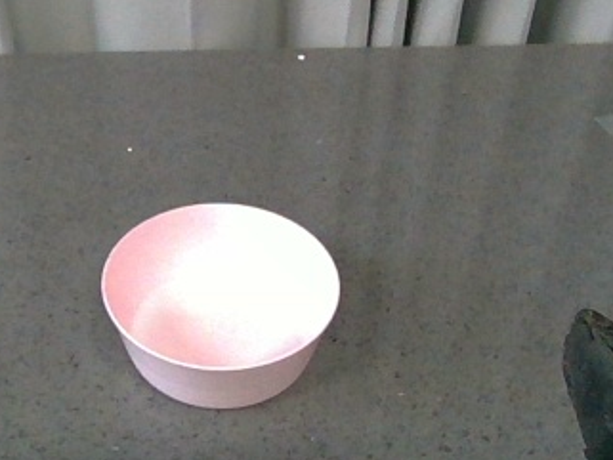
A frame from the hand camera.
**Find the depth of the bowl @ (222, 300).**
Roughly 17.1 in.

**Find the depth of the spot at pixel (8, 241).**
Roughly 18.2 in.

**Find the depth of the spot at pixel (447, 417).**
Roughly 15.5 in.

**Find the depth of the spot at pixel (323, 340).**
Roughly 16.8 in.

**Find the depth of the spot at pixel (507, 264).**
Roughly 19.4 in.

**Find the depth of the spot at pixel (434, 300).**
Roughly 18.1 in.

